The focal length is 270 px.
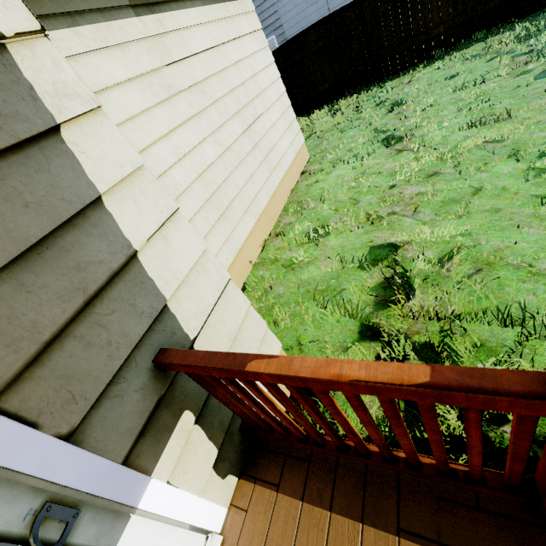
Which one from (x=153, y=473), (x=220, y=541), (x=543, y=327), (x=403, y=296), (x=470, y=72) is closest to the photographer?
(x=153, y=473)

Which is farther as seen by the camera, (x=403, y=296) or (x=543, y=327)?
(x=403, y=296)

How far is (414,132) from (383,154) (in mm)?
573

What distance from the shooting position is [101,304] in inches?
40.9

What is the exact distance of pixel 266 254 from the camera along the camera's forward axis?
3863 mm

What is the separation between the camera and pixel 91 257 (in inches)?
40.1

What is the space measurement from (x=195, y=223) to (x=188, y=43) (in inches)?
83.6

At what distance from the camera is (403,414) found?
172 centimetres

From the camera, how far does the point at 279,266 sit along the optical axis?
3.51 m

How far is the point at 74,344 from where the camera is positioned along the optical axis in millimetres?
949

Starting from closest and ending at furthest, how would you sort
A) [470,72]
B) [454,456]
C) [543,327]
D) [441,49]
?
[454,456] → [543,327] → [470,72] → [441,49]

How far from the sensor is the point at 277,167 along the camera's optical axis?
15.4 ft

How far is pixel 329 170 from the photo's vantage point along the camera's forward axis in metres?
5.02

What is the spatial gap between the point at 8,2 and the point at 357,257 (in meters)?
2.83

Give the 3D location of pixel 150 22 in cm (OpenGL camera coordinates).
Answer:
(-122, 250, -273)

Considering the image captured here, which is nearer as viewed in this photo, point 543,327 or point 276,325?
point 543,327

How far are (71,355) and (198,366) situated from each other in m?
0.43

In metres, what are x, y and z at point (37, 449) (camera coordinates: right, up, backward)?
(-0.71, -0.53, -0.83)

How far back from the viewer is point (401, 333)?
83.3 inches

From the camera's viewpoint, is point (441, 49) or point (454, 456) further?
point (441, 49)

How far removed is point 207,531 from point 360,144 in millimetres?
5773

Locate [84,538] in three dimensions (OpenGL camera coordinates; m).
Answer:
(-0.63, -0.89, -0.92)

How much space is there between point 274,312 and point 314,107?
347 inches
